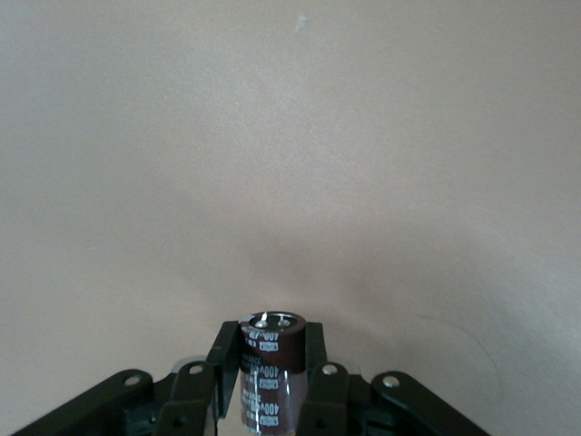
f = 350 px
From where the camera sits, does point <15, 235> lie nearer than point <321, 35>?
no

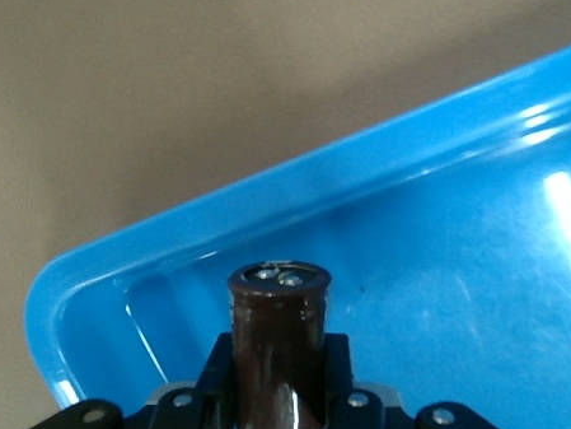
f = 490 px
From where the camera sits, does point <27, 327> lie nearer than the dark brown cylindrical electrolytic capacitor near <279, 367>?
no

